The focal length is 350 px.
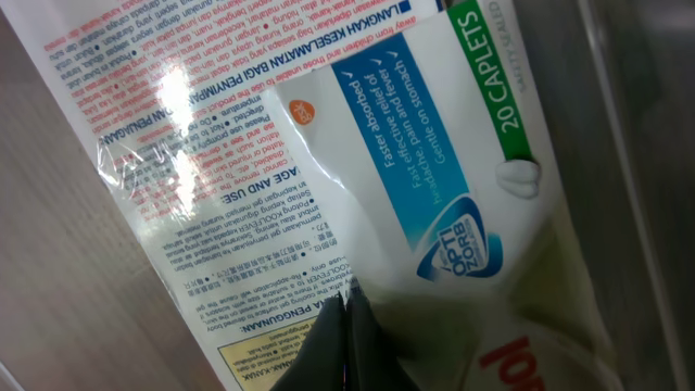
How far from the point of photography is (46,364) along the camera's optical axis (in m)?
0.12

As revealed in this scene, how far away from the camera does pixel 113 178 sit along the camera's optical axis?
0.320ft

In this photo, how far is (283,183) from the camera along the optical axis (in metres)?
0.09

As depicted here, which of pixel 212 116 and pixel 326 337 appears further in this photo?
pixel 212 116

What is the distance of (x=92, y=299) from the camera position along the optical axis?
0.362ft

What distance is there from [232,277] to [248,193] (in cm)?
2.6

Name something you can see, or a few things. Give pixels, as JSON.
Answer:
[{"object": "printed box", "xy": [325, 141]}]

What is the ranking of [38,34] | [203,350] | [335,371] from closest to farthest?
[335,371] → [38,34] → [203,350]

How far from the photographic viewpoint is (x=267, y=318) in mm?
106

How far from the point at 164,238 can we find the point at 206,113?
39 mm

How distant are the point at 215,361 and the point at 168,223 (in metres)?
0.05

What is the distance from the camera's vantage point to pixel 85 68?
8.9 cm

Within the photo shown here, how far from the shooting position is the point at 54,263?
108mm

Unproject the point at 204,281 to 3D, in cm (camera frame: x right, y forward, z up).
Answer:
(-4.1, 10.4, -2.6)

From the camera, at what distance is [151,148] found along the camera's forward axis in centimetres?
9.4

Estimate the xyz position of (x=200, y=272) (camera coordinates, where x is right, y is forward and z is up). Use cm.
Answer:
(-4.2, 10.3, -2.3)

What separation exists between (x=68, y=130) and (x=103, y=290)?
0.162 feet

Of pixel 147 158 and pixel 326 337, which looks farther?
pixel 147 158
